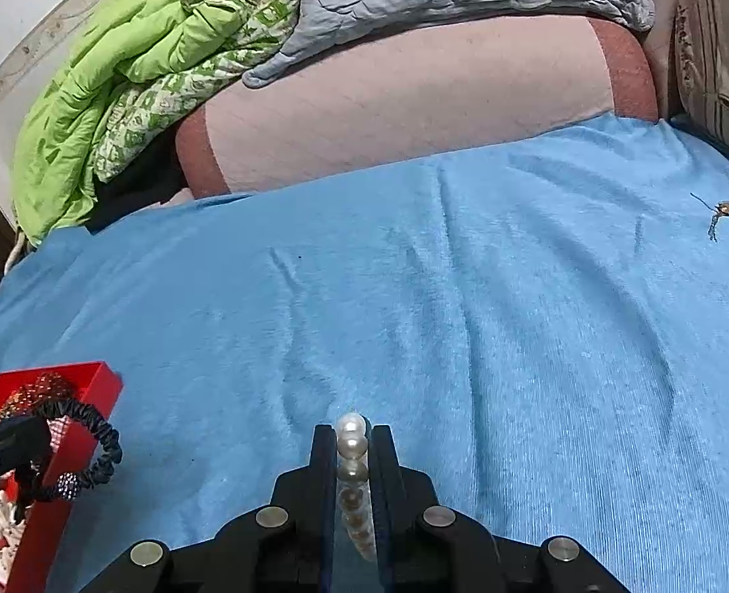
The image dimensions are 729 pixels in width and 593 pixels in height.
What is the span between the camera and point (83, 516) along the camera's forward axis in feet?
0.729

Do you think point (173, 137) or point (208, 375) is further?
point (173, 137)

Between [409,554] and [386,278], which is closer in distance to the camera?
[409,554]

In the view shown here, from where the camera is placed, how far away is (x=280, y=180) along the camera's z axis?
1.987 ft

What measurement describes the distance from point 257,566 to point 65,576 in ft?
0.908

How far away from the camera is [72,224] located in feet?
2.148

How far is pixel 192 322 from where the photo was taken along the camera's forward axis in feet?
1.231

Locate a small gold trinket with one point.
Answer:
(720, 213)

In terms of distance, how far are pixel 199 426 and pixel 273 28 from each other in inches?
21.25

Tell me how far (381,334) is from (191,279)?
0.260 m

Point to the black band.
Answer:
(104, 462)

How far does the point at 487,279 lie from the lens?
31.1 centimetres

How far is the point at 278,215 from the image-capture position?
0.501 m

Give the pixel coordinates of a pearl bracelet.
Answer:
(353,471)

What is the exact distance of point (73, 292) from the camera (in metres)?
0.513

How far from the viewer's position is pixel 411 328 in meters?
0.296

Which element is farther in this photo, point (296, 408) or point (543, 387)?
point (296, 408)

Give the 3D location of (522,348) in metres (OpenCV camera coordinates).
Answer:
(0.105, 0.033, 0.253)

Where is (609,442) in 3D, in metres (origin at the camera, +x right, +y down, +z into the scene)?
(0.137, 0.077, 0.185)

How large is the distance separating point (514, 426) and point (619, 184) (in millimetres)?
301
